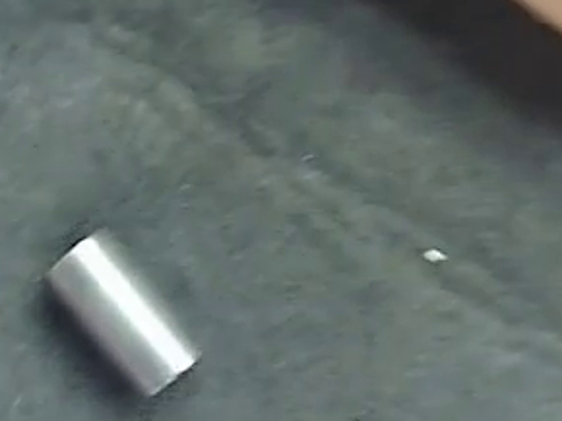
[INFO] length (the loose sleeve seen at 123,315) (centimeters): 3.6
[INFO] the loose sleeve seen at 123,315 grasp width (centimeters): 1.8
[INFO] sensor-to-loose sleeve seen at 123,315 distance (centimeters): 19.1
